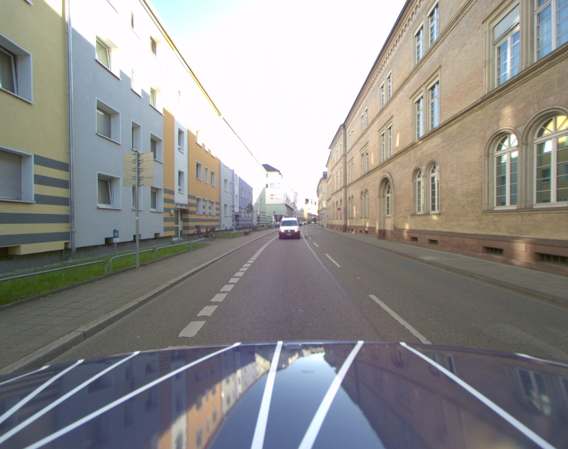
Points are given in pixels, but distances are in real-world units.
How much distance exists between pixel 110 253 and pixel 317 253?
891 cm

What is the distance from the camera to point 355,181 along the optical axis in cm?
2644

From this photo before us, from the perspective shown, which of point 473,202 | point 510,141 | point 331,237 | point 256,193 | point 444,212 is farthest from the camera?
point 256,193

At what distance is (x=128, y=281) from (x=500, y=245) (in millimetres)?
11543

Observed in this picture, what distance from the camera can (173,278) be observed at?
6.67 m

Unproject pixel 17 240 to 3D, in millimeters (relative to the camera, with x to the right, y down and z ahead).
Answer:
(-7052, 422, 6193)

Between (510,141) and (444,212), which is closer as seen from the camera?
(510,141)

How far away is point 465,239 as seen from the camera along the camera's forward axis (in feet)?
32.1

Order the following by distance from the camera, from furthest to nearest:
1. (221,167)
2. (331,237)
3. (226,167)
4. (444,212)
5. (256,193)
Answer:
(256,193)
(226,167)
(221,167)
(331,237)
(444,212)

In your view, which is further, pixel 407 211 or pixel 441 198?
pixel 407 211

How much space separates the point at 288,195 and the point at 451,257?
67713 millimetres

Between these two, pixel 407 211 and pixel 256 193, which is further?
pixel 256 193

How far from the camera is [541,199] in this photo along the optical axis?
7.25 meters

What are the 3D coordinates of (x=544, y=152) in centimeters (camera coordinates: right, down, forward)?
(777, -214, 723)

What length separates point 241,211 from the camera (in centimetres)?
3204

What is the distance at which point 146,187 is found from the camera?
6986mm

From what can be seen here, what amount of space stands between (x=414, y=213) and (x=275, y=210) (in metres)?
53.2

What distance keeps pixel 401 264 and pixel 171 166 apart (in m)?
13.4

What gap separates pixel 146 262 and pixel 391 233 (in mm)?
16470

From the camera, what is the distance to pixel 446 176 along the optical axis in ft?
36.2

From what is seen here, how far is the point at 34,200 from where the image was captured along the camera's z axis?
21.7 feet

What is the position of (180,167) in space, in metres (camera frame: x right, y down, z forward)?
(-6.86, -3.76, 15.64)

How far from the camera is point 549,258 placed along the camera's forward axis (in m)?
6.59
